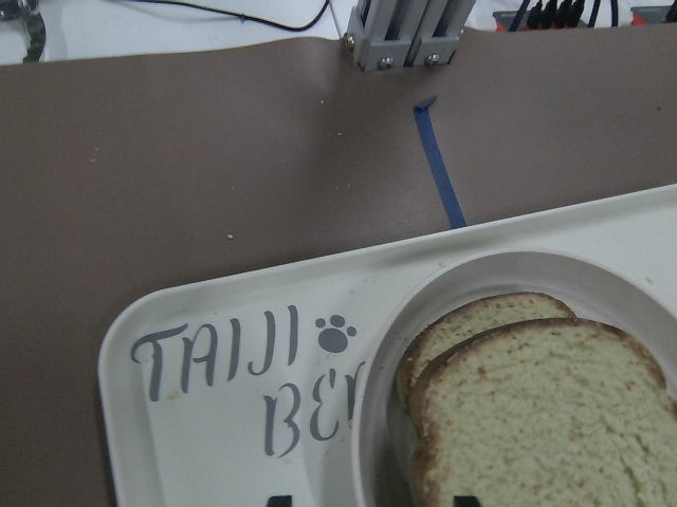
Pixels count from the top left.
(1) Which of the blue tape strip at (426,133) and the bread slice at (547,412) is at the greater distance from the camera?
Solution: the blue tape strip
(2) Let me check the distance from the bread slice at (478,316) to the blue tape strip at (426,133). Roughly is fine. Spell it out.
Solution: one hundred thirty-two millimetres
